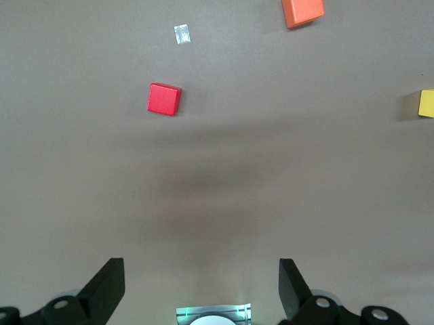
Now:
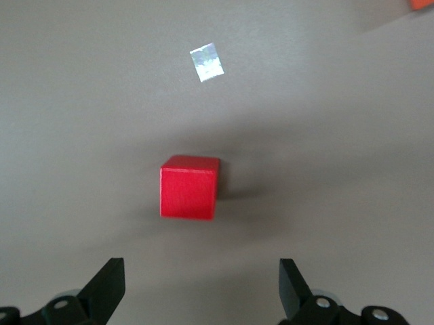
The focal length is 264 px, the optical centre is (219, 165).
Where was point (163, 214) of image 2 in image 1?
[148, 109]
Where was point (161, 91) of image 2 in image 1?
[155, 45]
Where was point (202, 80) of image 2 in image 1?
[178, 43]
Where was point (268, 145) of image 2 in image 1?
[209, 85]
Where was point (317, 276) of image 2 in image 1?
[227, 165]
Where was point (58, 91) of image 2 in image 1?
[97, 34]
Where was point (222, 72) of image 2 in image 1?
[189, 41]
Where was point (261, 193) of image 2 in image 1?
[202, 112]
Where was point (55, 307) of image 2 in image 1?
on the gripper
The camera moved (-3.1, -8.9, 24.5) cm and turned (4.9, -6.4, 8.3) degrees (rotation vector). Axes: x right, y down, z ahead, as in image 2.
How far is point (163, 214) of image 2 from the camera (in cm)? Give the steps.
Match in image 1: (148, 109)
Lens distortion: small
With the camera's turn undone = (148, 109) rotated by (-4.9, 6.4, -8.3) degrees = (174, 142)
Parallax in y = 142 - 214 = -72 px
Pixels from centre = 142 - 165 = -23 px
Depth = (focal length * move down - pixels from centre * move ahead) / parallax = (264 * (-8.9) - (-23) * 24.5) / (-72) = (-2349.6 - (-563.5)) / (-72) = -1786.1 / (-72) = 24.8 cm
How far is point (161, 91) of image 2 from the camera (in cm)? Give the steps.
Match in image 1: (155, 45)
Lens distortion: small
With the camera's turn undone = (155, 45) rotated by (-4.9, 6.4, -8.3) degrees = (173, 81)
Parallax in x = 173 - 161 = 12 px
Pixels from centre = 173 - 219 = -46 px
Depth = (focal length * move right - pixels from centre * move ahead) / parallax = (264 * (-3.1) - (-46) * 24.5) / 12 = (-818.4 - (-1127)) / 12 = 308.6 / 12 = 25.7 cm
